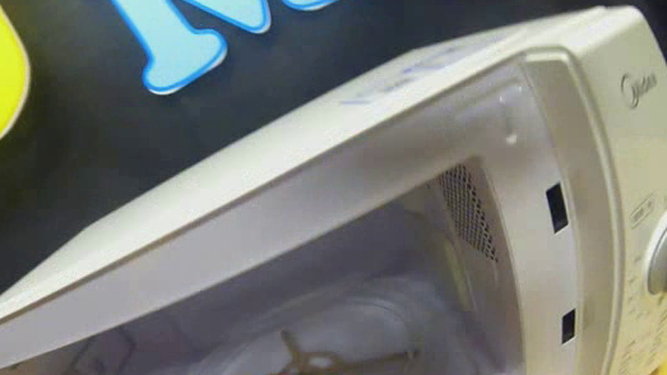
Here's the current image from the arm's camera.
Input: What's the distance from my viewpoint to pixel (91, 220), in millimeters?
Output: 473
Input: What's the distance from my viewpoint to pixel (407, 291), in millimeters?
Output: 379
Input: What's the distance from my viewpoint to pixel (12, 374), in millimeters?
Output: 147
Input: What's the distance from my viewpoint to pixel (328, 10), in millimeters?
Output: 462
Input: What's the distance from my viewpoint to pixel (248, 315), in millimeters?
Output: 415
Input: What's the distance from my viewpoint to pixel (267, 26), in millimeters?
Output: 455
